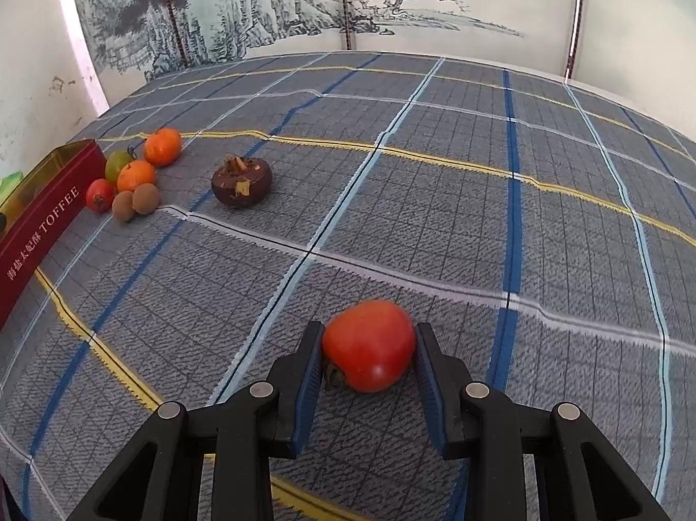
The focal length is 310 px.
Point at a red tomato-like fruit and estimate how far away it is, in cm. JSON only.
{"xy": [370, 341], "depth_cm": 10.3}
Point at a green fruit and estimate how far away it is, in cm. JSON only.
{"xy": [118, 158], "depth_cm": 21.8}
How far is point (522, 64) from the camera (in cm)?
51.9
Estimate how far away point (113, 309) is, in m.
0.144
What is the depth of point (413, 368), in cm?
11.9
